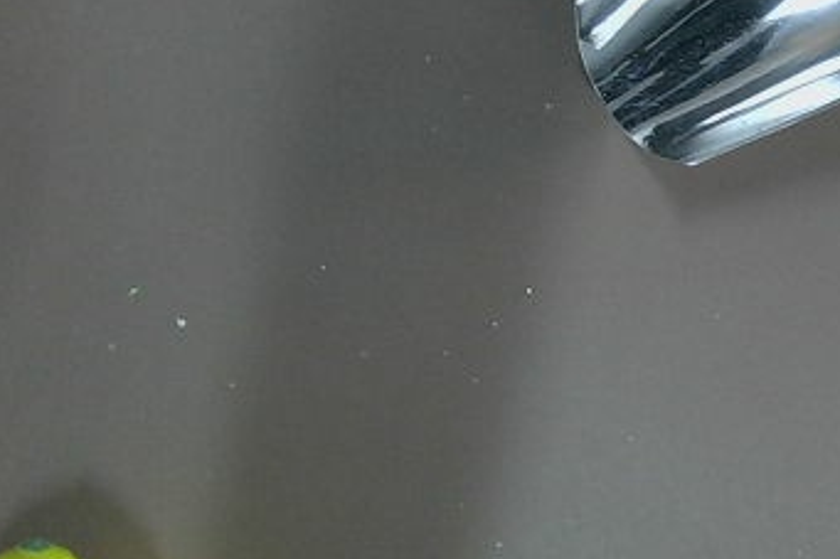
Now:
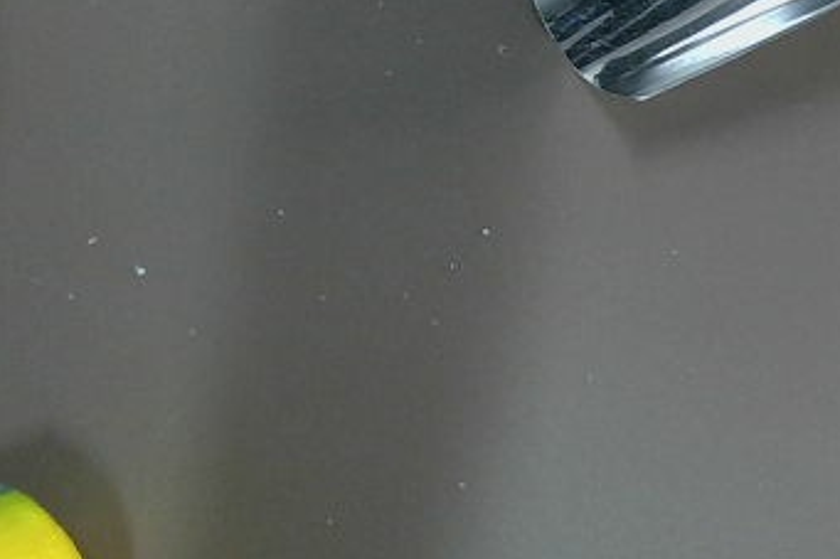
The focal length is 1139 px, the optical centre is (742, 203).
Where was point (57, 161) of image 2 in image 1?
[100, 209]
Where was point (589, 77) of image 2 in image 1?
[637, 138]
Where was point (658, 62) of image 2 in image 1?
[708, 127]
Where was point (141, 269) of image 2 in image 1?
[182, 321]
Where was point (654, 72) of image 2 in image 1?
[703, 137]
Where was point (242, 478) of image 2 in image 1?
[279, 533]
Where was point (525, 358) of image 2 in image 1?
[566, 418]
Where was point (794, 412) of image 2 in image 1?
[835, 479]
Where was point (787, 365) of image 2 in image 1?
[828, 432]
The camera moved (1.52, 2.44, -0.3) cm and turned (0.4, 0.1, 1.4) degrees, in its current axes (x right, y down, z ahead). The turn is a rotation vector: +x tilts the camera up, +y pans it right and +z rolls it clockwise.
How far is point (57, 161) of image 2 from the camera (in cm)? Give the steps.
Match in image 1: (100, 209)
Lens distortion: small
With the camera's turn undone = (100, 209) rotated by (-0.4, -0.1, -1.4) degrees = (98, 233)
Parallax in y = 233 − 161 = 72 px
Pixels from centre = 233 − 203 = 30 px
Depth = (focal length × move down − pixels from centre × move ahead) / parallax = (1139 × 2.44 − 30 × (-0.3)) / 72 = (2779.16 − (-9)) / 72 = 2788.16 / 72 = 38.7 cm
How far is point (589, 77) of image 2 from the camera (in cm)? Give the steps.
Match in image 1: (637, 138)
Lens distortion: small
With the camera's turn undone = (637, 138) rotated by (-0.4, -0.1, -1.4) degrees = (634, 149)
Parallax in y = 149 − 77 = 72 px
Pixels from centre = 149 − 203 = -54 px
Depth = (focal length × move down − pixels from centre × move ahead) / parallax = (1139 × 2.44 − (-54) × (-0.3)) / 72 = (2779.16 − 16.2) / 72 = 2762.96 / 72 = 38.4 cm
